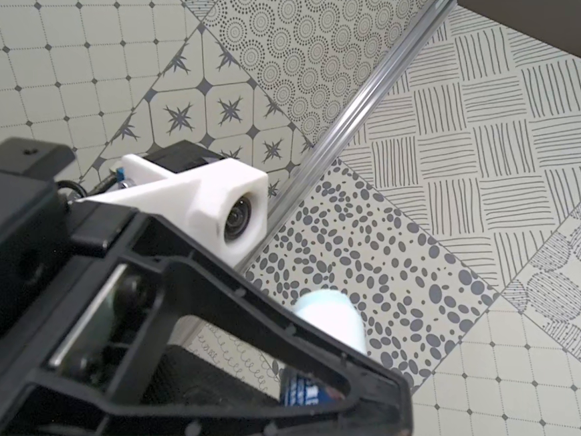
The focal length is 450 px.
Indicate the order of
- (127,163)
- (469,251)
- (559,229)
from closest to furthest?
(127,163) < (559,229) < (469,251)

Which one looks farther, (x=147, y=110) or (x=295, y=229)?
(x=295, y=229)

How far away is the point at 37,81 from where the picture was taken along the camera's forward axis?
0.548m

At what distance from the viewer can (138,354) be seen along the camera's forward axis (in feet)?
0.315

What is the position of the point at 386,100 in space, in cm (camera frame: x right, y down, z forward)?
(18.0, -19.9, 82.8)

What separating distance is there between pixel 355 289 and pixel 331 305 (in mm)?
617

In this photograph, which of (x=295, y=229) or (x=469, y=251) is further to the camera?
(x=295, y=229)

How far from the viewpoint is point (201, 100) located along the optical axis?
673 millimetres

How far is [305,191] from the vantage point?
85.5cm

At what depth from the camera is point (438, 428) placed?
22.87 inches

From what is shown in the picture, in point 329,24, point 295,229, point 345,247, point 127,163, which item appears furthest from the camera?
point 295,229

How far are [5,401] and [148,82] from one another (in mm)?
594

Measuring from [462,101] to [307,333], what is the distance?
2.374 ft

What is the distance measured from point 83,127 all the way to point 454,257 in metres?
0.537

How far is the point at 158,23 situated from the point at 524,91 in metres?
0.535

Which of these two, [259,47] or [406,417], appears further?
[259,47]

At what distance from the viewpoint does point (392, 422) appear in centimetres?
9.1

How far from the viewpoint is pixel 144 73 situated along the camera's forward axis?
23.99 inches

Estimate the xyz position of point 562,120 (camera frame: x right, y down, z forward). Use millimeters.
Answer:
(397, -132, 634)

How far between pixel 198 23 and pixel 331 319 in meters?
0.567

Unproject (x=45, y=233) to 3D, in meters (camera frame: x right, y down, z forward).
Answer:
(-0.049, 0.003, 0.095)

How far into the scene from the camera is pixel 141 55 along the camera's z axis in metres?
0.595

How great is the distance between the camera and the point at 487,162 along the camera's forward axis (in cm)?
67.7
